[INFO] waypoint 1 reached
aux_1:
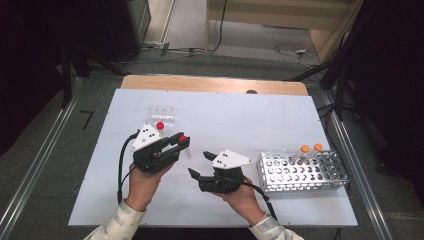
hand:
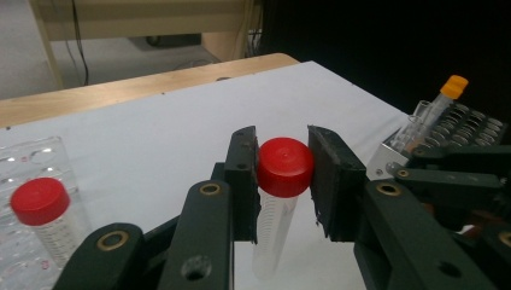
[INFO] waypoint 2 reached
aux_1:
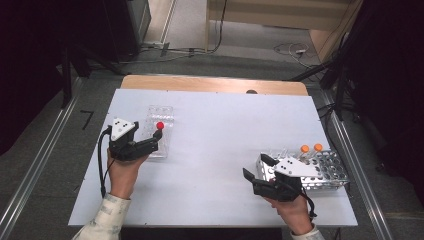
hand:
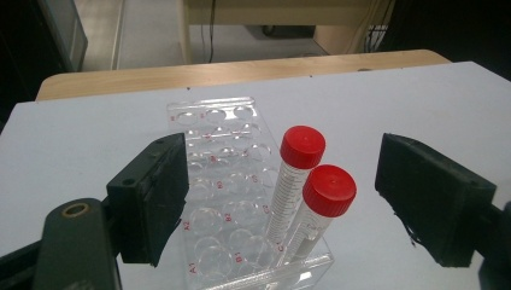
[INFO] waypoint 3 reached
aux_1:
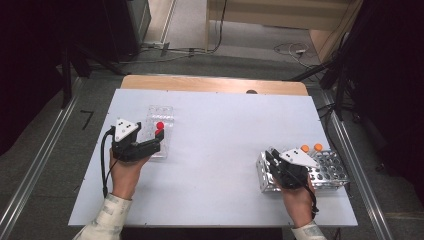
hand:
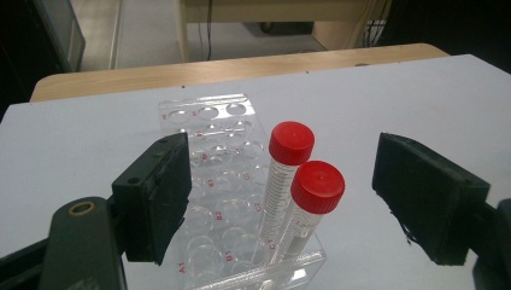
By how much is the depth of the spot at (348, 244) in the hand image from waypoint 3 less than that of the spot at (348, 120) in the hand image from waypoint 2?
13.5 cm
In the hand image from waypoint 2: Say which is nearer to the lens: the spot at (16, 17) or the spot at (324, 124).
the spot at (324, 124)
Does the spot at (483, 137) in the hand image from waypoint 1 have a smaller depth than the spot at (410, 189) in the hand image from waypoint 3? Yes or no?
no
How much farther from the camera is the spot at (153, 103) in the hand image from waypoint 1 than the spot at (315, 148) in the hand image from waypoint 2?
28.4 cm
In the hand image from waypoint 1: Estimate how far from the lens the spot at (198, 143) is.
about 35.8 cm
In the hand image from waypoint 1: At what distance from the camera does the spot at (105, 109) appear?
about 37.6 cm
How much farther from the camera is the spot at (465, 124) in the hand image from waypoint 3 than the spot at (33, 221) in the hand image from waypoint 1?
24.9 cm
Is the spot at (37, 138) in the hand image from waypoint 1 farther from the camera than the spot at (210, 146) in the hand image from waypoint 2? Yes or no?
yes
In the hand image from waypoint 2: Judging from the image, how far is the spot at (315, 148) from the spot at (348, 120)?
about 25.8 cm
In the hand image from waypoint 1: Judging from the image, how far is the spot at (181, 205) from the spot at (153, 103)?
about 20.0 cm
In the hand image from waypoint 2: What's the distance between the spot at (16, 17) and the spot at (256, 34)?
about 164.0 cm
